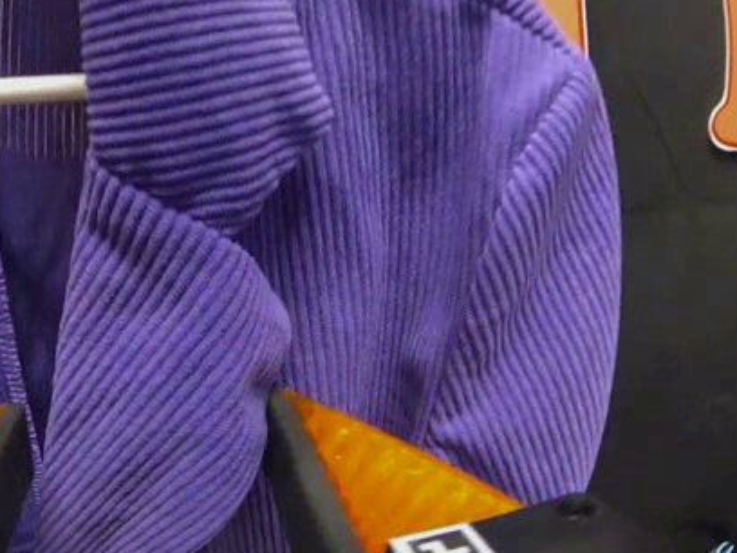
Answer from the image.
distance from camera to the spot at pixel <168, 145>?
The spot at pixel <168, 145> sits about 11.2 centimeters away.
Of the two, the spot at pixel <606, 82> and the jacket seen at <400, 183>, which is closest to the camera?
The nearer one is the jacket seen at <400, 183>.
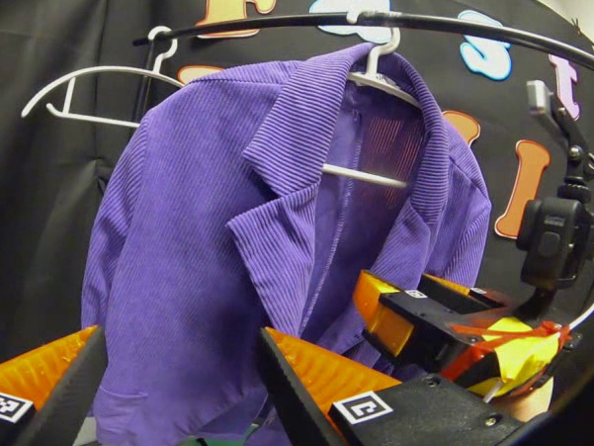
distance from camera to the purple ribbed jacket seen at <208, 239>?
The purple ribbed jacket seen at <208, 239> sits about 25.6 centimeters away.
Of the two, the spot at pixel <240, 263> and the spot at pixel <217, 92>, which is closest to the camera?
The nearer one is the spot at pixel <217, 92>.
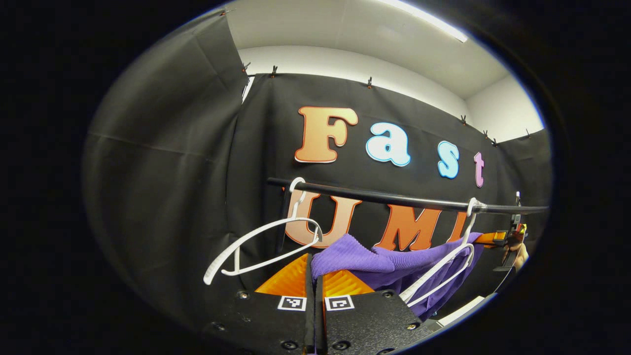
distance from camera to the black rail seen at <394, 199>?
The black rail seen at <394, 199> sits about 22.1 centimeters away.
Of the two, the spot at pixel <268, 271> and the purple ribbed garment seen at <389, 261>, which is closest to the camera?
The nearer one is the purple ribbed garment seen at <389, 261>.
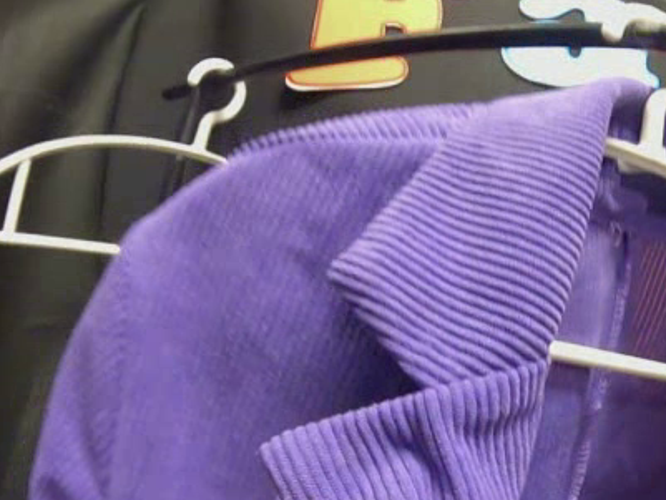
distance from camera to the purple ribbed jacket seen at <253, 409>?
The purple ribbed jacket seen at <253, 409> sits about 16.6 centimeters away.
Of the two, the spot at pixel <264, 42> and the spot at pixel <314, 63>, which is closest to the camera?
The nearer one is the spot at pixel <314, 63>.
